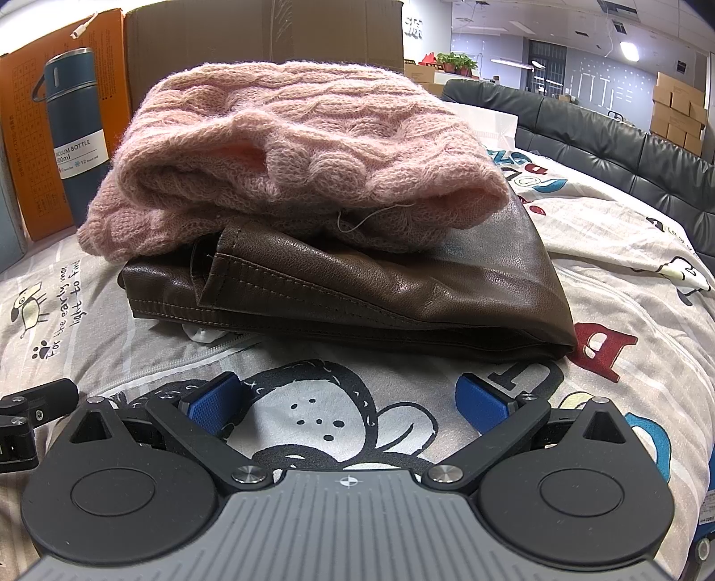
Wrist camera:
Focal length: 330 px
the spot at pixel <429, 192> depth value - 3.3 inches
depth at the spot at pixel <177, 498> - 1.7 inches
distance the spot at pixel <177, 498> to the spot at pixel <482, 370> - 5.0 inches
